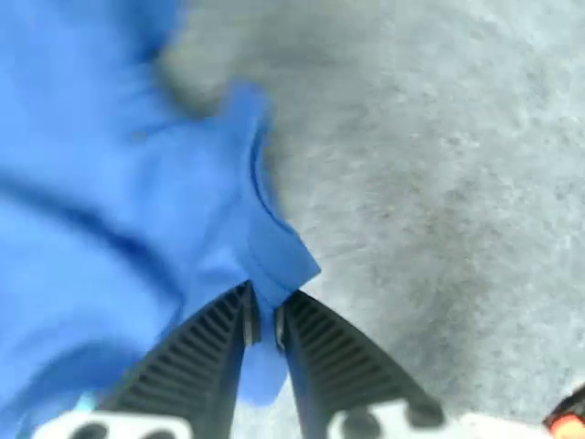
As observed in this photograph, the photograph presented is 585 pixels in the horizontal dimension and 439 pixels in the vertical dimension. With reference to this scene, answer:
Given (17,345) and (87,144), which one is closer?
(87,144)

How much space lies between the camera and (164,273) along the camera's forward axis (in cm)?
21.2

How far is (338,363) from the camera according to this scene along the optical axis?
3.70 inches

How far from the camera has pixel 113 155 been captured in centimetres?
19.8

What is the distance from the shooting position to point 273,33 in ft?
0.631

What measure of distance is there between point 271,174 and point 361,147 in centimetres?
4.8

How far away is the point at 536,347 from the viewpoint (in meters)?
0.231

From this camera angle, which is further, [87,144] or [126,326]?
[126,326]

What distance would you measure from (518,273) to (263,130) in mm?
154

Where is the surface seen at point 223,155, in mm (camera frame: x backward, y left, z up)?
(-193, 32, 30)

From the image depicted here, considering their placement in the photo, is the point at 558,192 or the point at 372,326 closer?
the point at 558,192

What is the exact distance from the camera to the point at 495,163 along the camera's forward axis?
204mm

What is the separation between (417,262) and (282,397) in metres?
0.115

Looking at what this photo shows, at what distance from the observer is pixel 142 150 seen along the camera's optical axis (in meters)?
0.195

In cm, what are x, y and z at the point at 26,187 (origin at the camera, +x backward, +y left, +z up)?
(-20.4, 13.1, 1.6)

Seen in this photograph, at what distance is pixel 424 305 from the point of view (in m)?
0.229

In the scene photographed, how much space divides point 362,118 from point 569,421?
0.209m

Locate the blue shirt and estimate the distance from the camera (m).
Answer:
[101, 202], 0.206 m
